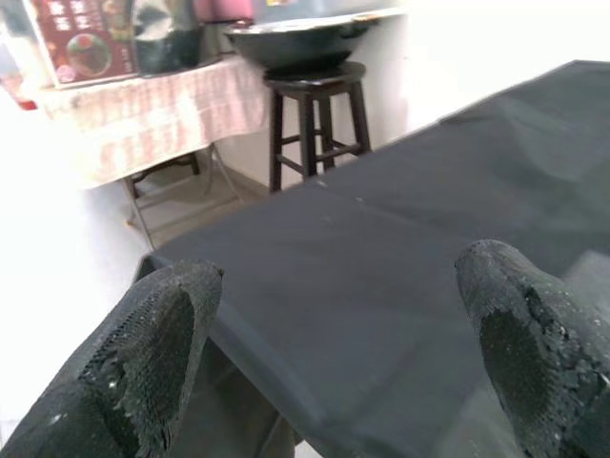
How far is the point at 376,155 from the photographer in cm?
38.0

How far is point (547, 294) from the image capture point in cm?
6.9

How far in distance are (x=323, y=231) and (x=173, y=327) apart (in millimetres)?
210

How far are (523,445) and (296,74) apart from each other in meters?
0.91

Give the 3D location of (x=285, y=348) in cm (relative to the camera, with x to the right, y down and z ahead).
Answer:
(-1.1, 6.1, 19.7)

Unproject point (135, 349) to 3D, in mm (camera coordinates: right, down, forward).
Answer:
(-28, 20, 64)

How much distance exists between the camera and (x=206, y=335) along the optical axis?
0.303 feet

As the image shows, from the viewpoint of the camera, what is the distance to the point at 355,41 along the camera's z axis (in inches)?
33.80

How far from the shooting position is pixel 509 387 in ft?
0.25

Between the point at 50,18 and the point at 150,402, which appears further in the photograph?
the point at 50,18

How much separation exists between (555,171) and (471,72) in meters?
0.64

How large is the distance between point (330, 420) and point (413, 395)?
0.123 feet

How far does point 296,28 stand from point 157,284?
83.0 centimetres

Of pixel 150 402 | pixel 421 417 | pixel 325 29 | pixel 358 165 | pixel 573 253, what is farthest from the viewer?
pixel 325 29

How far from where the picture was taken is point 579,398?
0.06 metres

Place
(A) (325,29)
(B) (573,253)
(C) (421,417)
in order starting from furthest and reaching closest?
(A) (325,29), (B) (573,253), (C) (421,417)

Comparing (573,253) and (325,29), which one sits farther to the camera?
(325,29)

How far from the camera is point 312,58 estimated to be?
85.7cm

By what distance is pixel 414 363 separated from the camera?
0.18 metres

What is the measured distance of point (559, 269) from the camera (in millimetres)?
221

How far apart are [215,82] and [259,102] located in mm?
157

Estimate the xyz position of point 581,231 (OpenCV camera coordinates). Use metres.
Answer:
(0.177, 0.002, 0.249)

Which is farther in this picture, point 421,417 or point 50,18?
point 50,18
